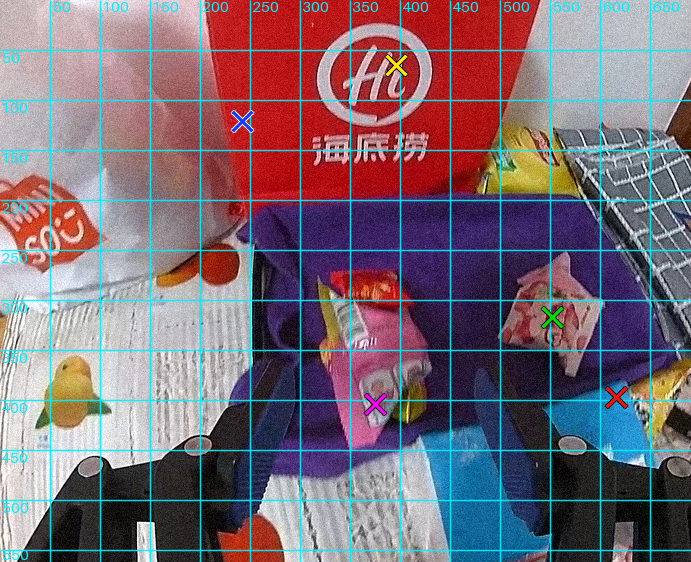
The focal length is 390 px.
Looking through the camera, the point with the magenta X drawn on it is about 20.6 cm away.
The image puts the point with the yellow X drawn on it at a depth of 24.1 cm.
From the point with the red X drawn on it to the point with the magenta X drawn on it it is 16.0 cm.
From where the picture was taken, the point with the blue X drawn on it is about 26.0 cm away.
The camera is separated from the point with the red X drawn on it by 20.0 cm.
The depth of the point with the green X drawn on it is 27.3 cm.
